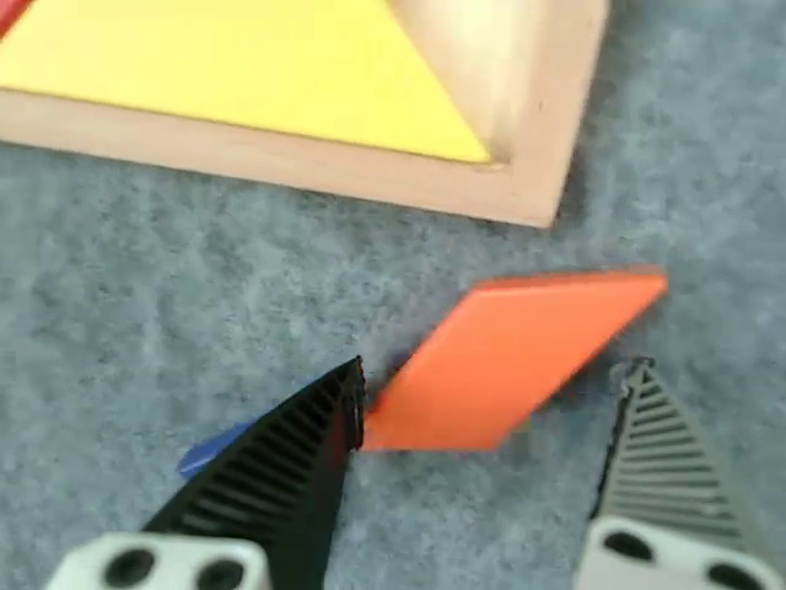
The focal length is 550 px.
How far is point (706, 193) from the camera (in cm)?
10.2
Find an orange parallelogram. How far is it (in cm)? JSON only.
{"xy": [509, 355], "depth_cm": 10.9}
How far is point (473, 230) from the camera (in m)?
0.11
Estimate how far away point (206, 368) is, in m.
0.13
